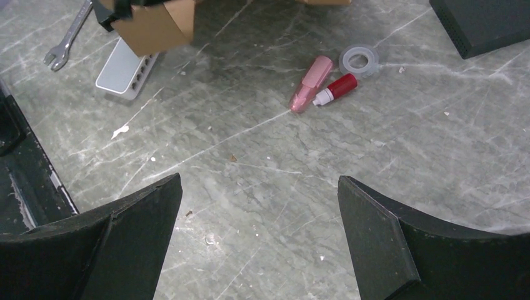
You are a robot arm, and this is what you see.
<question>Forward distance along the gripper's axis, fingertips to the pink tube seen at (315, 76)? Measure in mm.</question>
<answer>220 mm.</answer>
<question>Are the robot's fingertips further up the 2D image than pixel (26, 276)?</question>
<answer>Yep.</answer>
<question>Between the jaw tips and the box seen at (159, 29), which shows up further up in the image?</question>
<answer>In the image, the box seen at (159, 29) appears further up.</answer>
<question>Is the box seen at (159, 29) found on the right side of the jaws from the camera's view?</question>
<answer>Nope.</answer>
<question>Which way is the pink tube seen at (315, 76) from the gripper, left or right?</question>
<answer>The answer is right.</answer>
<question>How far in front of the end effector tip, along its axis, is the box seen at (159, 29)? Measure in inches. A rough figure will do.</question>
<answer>Estimated 9 in.</answer>
